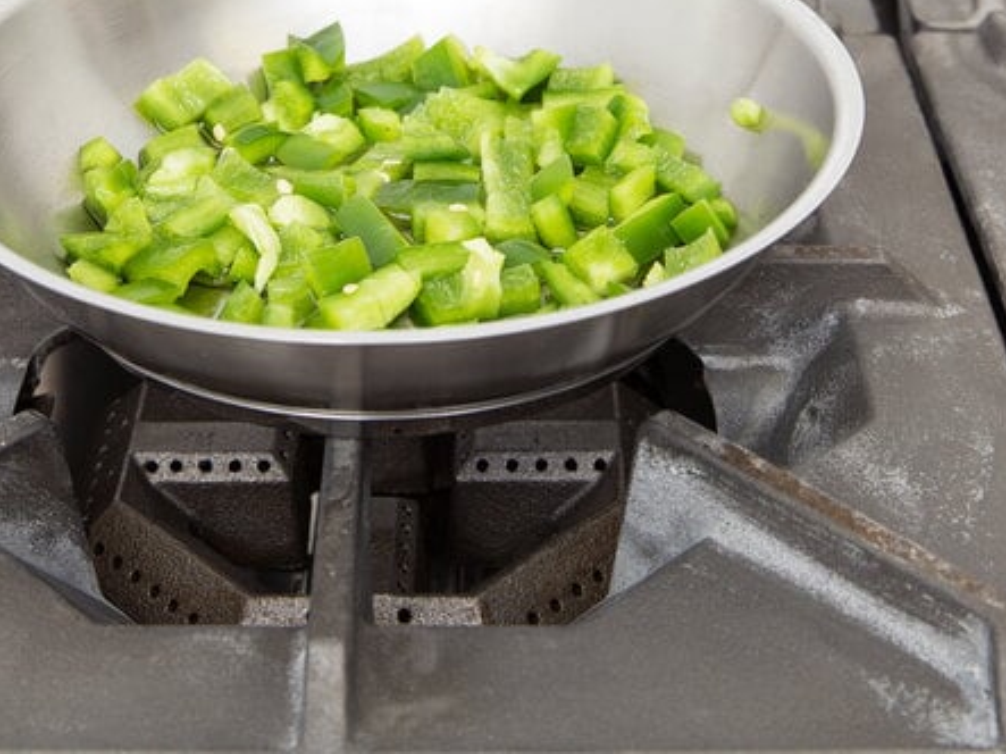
What would you say the width of the green pepper piece at 505,187 is?
1. 1.7 in 2. 0.4 in 3. 0.9 in
2. 0.4 in
the depth at the green pepper piece at 505,187?
1. 13.6 in 2. 6.7 in 3. 27.3 in
3. 27.3 in
